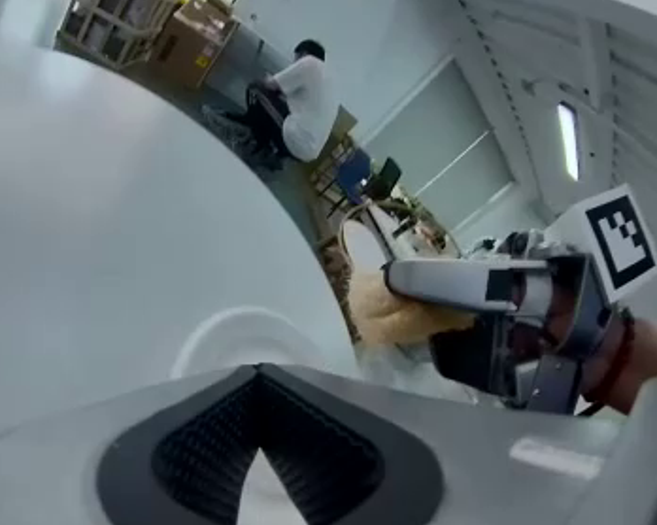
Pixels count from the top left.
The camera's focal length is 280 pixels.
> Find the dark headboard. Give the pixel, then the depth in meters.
Not found
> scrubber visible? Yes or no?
Yes
